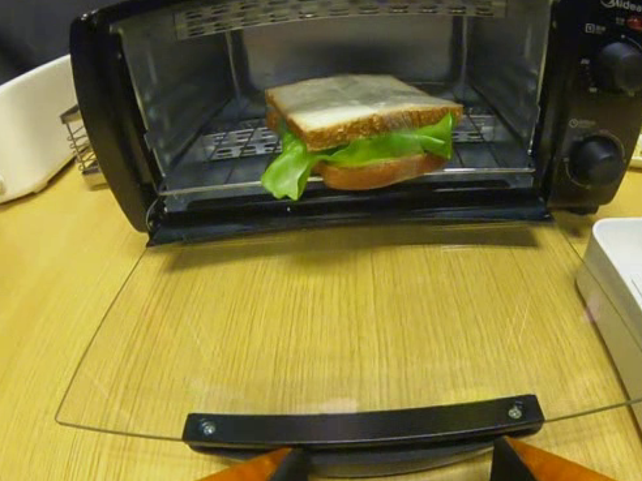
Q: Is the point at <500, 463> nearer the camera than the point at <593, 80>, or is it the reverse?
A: point at <500, 463>
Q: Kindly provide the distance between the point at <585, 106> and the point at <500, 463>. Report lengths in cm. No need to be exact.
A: 20
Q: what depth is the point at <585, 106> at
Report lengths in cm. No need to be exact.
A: 18
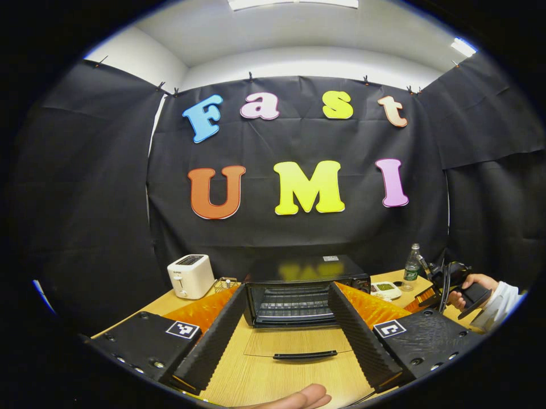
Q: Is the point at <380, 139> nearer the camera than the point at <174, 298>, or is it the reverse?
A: point at <174, 298>
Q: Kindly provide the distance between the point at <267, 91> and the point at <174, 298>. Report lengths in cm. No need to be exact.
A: 126
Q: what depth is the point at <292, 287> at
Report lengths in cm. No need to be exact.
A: 38
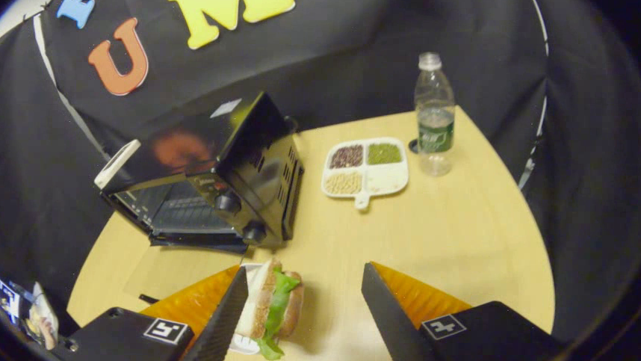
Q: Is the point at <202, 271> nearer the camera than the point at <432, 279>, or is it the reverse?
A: point at <432, 279>
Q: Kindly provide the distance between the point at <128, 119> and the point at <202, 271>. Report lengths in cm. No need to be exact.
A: 75
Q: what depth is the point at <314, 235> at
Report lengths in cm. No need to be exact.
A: 38
